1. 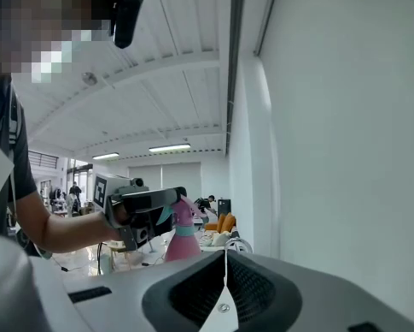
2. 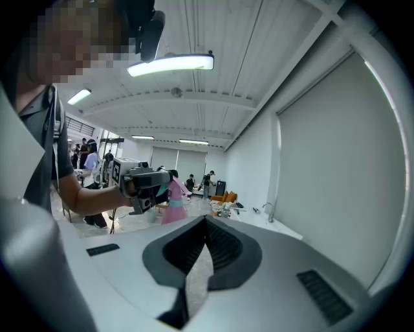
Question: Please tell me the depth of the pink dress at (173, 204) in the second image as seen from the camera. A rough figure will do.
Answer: Approx. 0.2 m.

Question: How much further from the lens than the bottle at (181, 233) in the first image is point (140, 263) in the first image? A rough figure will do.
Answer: Approx. 1.6 m.

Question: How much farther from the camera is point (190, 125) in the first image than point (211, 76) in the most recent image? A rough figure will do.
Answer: 1.8 m.

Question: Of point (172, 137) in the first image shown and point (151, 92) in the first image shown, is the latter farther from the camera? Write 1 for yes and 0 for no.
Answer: 0

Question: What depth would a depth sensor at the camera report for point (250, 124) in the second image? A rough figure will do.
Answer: Approx. 2.2 m.

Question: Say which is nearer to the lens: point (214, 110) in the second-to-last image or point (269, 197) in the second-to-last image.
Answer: Point (269, 197) in the second-to-last image.

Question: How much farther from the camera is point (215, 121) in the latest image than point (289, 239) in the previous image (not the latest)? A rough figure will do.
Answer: 2.1 m.

